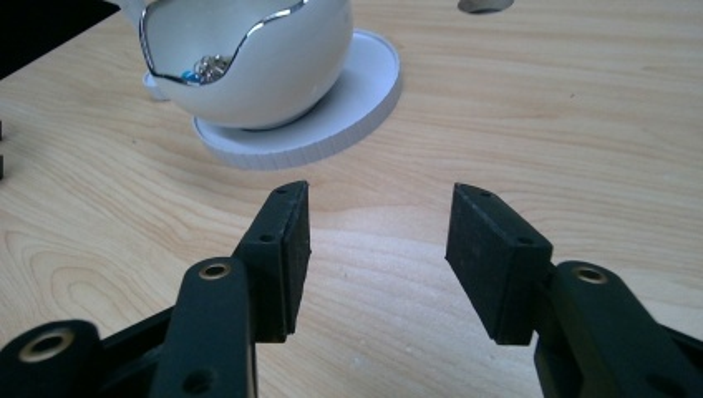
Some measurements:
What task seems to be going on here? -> The open, empty gripper may be about to reach for the white container or something in it, but the exact task isn't clear.
Say whether the bowl at pixel <249, 63> is located less than 0.4 metres from the camera that shot this. -> Yep.
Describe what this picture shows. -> An open black gripper is held over a light wooden table, with a glossy white bowl-like container with a silver-edged opening sitting on a round pale base behind it.
